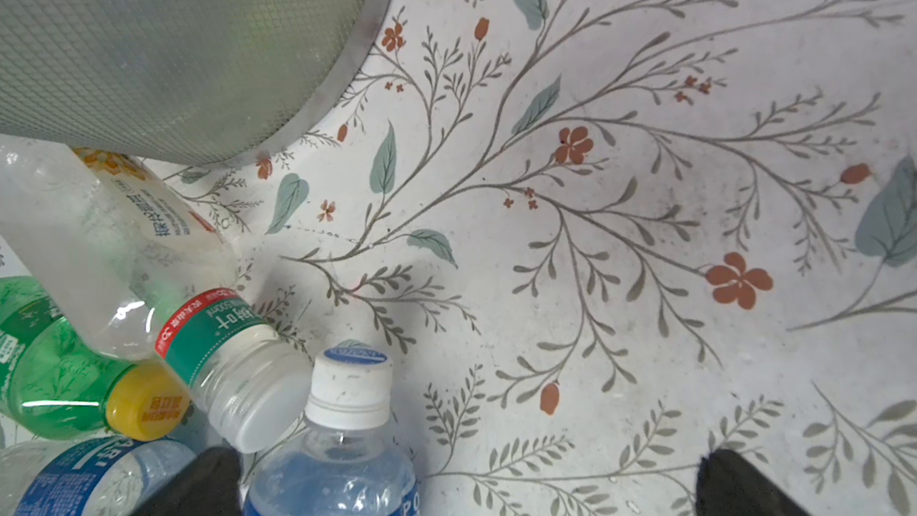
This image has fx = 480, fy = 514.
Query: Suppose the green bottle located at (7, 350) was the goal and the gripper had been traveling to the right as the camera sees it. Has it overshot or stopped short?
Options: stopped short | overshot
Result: overshot
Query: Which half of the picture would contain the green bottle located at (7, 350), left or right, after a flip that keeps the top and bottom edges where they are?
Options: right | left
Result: right
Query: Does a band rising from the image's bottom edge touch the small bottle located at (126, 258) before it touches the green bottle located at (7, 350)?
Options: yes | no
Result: no
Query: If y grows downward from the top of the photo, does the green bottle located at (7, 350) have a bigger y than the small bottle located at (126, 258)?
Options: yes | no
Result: yes
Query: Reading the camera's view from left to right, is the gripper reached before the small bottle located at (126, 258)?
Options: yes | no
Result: no
